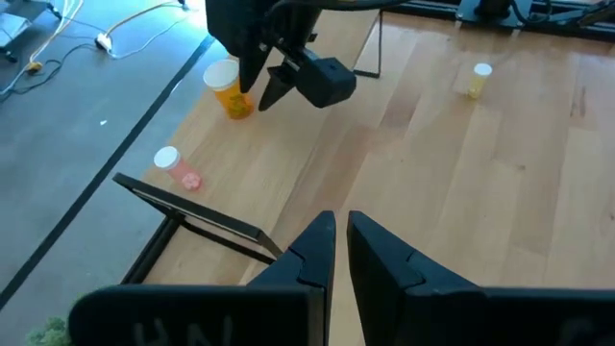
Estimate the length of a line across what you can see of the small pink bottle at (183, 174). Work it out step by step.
Real span ≈ 6.5 cm
Edge pixels: (159, 150), (197, 189)
Span in pixels = √((197 − 159)² + (189 − 150)²) = 54 px
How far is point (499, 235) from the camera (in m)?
0.429
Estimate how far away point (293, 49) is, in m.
0.307
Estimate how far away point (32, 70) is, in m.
2.175
